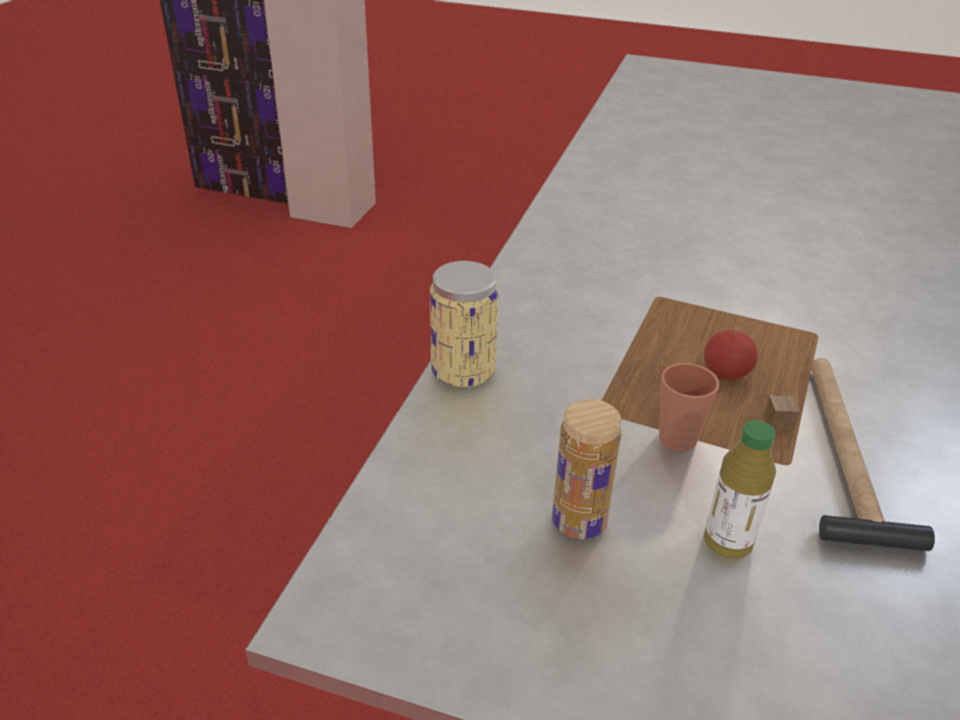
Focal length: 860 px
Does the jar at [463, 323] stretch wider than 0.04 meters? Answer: yes
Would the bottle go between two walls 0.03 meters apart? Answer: no
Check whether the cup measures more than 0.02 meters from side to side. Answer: yes
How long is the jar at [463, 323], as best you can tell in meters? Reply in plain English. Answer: Around 0.161 meters, longest side.
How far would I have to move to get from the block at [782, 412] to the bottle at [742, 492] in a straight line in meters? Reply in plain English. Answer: Best guess: 0.245 meters.
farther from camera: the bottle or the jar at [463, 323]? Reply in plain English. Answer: The jar is further away.
